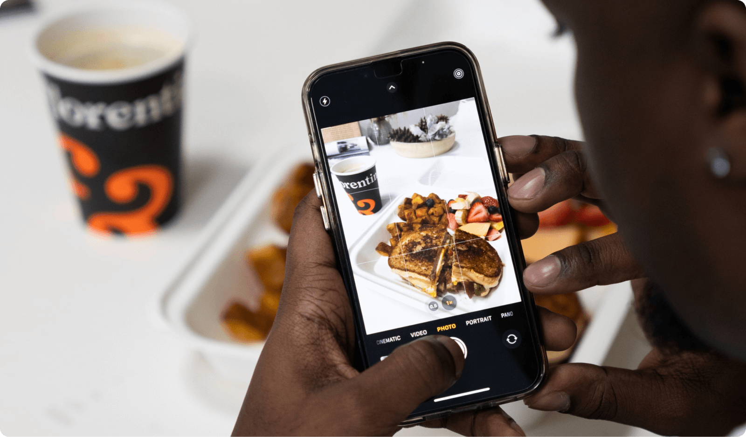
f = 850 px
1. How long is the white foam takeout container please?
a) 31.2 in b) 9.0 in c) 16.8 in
b
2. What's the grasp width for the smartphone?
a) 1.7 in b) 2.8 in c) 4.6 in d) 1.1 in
b
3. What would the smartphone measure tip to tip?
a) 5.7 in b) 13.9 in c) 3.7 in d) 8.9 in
a
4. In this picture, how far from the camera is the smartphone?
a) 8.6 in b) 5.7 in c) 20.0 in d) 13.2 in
d
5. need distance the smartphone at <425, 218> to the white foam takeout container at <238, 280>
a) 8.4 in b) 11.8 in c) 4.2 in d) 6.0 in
d
